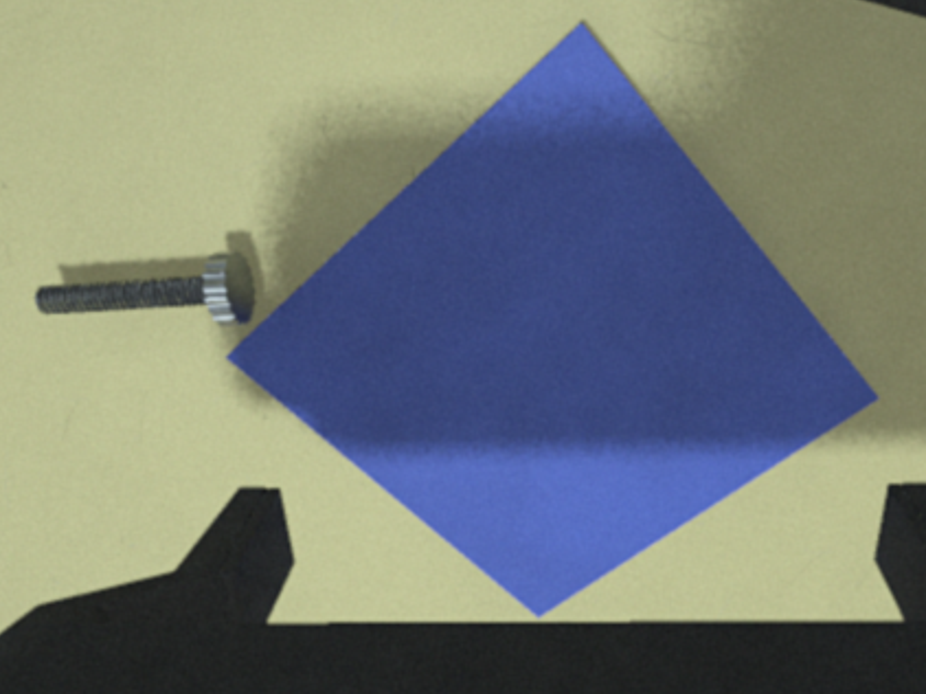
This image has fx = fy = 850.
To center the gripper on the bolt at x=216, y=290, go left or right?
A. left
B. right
A
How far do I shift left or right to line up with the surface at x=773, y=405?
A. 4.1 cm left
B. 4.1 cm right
B
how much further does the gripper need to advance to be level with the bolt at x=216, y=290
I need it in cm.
1.9 cm.
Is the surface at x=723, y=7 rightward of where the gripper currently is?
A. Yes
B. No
A
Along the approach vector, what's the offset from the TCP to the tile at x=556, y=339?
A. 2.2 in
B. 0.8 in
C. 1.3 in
C
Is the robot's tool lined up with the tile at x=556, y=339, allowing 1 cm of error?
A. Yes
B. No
B
